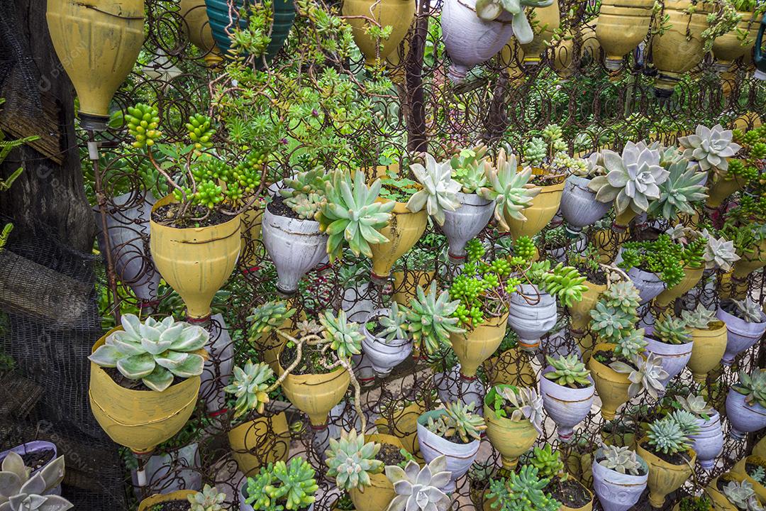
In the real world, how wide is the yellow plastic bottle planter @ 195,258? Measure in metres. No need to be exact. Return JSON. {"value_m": 0.11}
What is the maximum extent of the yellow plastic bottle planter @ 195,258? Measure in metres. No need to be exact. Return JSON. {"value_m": 0.16}
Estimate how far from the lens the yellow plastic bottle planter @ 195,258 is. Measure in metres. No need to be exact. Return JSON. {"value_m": 0.84}
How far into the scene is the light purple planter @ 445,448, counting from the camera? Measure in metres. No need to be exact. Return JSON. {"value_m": 1.14}
